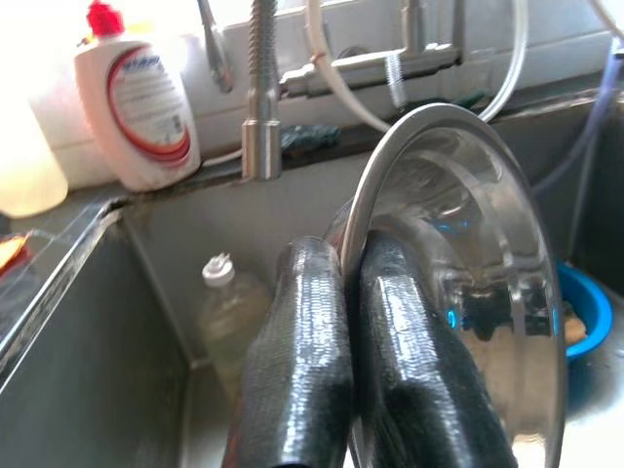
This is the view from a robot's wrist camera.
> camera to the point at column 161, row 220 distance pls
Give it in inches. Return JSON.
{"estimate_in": 15.0}
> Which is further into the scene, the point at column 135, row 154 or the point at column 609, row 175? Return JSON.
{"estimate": "point at column 609, row 175"}
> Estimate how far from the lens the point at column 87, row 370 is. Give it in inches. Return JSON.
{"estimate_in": 10.0}
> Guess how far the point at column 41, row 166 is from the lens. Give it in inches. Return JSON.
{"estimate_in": 14.9}
